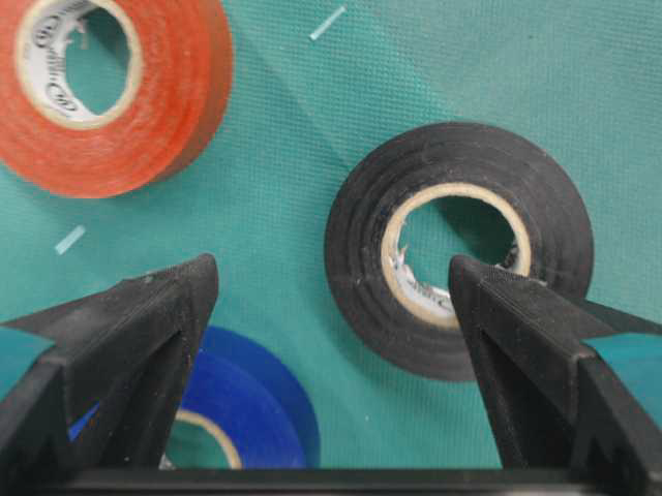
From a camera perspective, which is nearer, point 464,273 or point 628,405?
point 628,405

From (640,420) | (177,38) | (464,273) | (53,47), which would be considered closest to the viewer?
(640,420)

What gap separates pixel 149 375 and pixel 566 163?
12.4 cm

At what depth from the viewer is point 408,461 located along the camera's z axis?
0.203m

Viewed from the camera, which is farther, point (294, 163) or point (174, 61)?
point (294, 163)

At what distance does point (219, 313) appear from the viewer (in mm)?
205

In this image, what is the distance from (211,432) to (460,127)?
110 millimetres

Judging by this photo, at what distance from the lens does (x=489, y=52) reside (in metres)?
0.180

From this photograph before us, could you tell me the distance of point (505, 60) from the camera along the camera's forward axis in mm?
180

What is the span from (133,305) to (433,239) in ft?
0.334

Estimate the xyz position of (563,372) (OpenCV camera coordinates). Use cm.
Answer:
(3.3, 1.8, 9.0)

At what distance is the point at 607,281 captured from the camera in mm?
185

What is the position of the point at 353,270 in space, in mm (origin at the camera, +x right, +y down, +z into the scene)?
(9, 7, 175)

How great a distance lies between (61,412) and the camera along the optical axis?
8.0cm

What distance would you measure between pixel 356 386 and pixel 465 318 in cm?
6.8

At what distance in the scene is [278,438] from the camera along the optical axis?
187 mm

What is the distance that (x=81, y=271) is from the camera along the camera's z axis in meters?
0.211
